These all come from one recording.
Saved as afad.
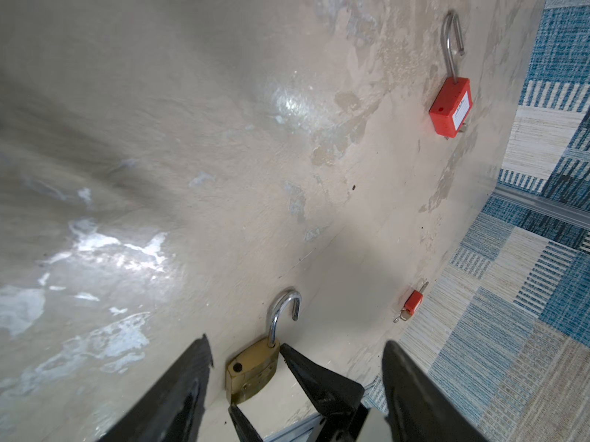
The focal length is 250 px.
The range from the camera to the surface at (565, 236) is 723 millimeters.
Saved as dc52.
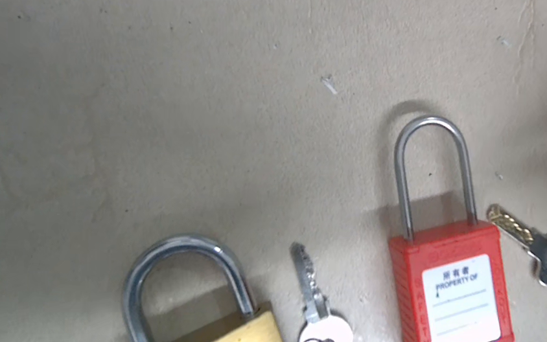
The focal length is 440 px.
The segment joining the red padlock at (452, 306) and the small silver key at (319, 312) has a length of 49 millimeters.
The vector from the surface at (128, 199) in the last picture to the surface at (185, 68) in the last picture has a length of 46 millimeters.
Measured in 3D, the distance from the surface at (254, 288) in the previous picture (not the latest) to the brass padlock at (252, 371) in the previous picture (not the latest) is 70 millimeters.
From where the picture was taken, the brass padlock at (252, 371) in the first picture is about 204 millimeters away.
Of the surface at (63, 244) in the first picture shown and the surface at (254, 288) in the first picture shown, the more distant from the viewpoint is the surface at (254, 288) in the first picture shown.
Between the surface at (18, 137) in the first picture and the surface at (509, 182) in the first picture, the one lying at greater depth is the surface at (509, 182) in the first picture.
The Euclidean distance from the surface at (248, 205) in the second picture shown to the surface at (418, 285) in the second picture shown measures 67 millimeters.
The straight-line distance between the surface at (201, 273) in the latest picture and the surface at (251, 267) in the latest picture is 17 millimeters.
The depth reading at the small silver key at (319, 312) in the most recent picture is 167 millimeters.
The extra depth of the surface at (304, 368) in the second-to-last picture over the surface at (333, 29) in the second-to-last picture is 91 millimeters.
